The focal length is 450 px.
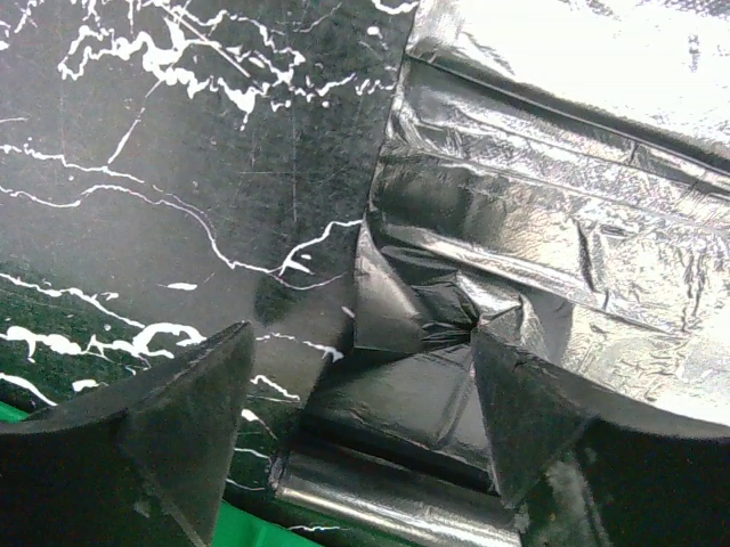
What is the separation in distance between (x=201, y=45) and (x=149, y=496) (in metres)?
0.111

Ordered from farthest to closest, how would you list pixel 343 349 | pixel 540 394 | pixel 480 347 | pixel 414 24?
pixel 343 349, pixel 480 347, pixel 414 24, pixel 540 394

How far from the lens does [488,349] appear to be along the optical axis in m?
0.129

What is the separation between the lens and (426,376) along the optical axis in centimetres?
16.2

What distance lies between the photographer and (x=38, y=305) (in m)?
0.164

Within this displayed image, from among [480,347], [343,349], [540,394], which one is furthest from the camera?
[343,349]

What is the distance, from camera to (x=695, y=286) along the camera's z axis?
13.8 centimetres

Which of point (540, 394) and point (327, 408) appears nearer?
point (540, 394)

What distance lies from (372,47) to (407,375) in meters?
0.108

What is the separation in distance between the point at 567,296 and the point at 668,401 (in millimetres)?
60

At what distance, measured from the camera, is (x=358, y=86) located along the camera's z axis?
12.1 cm

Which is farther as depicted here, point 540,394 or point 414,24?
point 414,24

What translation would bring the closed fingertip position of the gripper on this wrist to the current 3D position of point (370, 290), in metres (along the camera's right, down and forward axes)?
(0.003, -0.015, -0.001)

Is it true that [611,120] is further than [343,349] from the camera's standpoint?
No

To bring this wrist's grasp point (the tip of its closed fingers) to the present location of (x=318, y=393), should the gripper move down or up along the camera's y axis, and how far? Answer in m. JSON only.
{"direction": "down", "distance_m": 0.025}

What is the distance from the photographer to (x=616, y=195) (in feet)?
0.420

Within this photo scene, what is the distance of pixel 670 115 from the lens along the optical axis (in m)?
0.118

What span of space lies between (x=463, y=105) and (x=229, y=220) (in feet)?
0.258

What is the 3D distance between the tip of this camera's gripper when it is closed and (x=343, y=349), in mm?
14

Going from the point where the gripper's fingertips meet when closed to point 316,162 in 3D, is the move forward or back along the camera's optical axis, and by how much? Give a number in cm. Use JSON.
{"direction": "back", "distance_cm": 1.8}

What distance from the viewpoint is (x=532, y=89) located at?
118 mm

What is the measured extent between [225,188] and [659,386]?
162 millimetres

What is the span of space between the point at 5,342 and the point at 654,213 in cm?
23.5

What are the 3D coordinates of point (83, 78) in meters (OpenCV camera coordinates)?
(-0.082, -0.058, 0.127)

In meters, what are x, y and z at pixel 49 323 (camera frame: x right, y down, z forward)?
(-0.120, 0.017, 0.167)

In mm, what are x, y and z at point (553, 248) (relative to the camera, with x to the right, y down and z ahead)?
(58, -9, 137)

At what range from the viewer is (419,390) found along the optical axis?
0.165 meters
